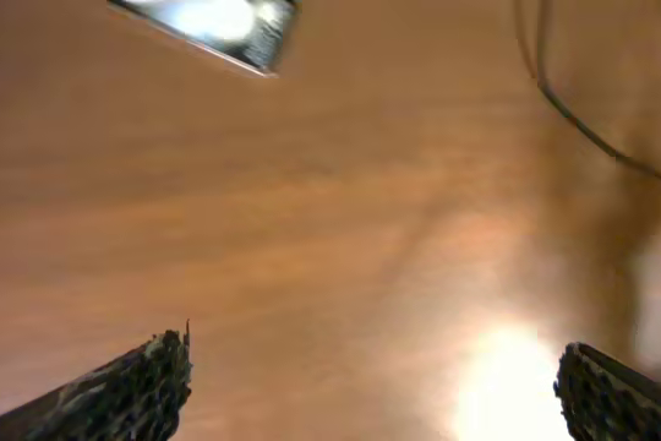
Please tell me if, in the camera image, the end effector must shift up or down to be aimed at the phone at pixel (238, 28). Answer in JSON.
=> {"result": "up"}
Sideways move to line up with the phone at pixel (238, 28), please. In inches, please. Answer in JSON. Count left as positive.
=> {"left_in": 4.4}
remaining gripper advance to the phone at pixel (238, 28)? In inches, please. Answer in JSON.
=> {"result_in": 10.8}
